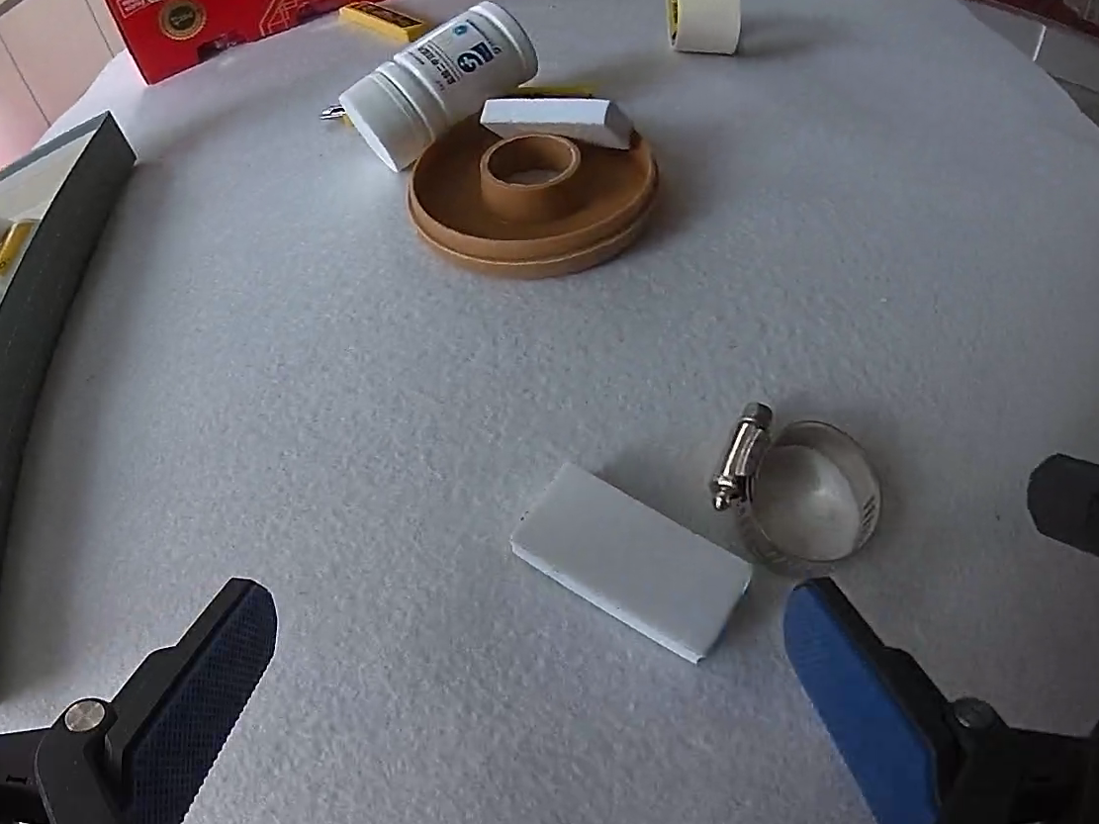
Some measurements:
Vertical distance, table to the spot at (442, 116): 24 mm
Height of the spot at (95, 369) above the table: 0 mm
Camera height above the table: 135 mm
